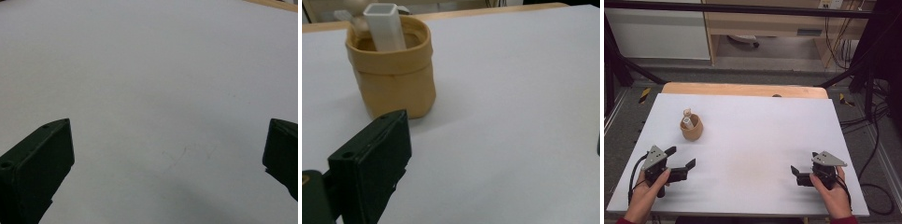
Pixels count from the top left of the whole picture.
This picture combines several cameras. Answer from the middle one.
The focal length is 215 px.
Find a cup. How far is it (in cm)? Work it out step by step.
Location: (392, 71)
Opposite edges: (355, 78), (431, 62)
Size in pixels = sqrt((431 - 355)^2 + (78 - 62)^2) = 78 px
Physical size: about 6.2 cm
Distance from the camera = focal length * physical size / size in pixels = 215 * 6.2 / 78 = 17.1 cm
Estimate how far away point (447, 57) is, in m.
0.309
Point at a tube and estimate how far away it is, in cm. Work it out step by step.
Location: (386, 27)
Opposite edges: (370, 30), (400, 24)
Size in pixels = sqrt((400 - 370)^2 + (30 - 24)^2) = 31 px
Physical size: about 2.3 cm
Distance from the camera = focal length * physical size / size in pixels = 215 * 2.3 / 31 = 16.0 cm
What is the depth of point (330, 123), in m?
0.198
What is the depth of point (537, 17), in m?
0.490
